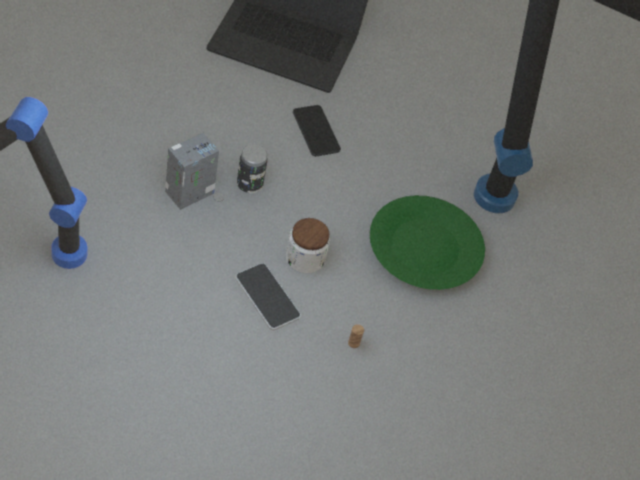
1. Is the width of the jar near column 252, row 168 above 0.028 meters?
yes
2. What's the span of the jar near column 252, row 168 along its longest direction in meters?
0.11
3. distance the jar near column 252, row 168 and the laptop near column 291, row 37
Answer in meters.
0.53
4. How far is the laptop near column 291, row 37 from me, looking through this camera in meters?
3.04
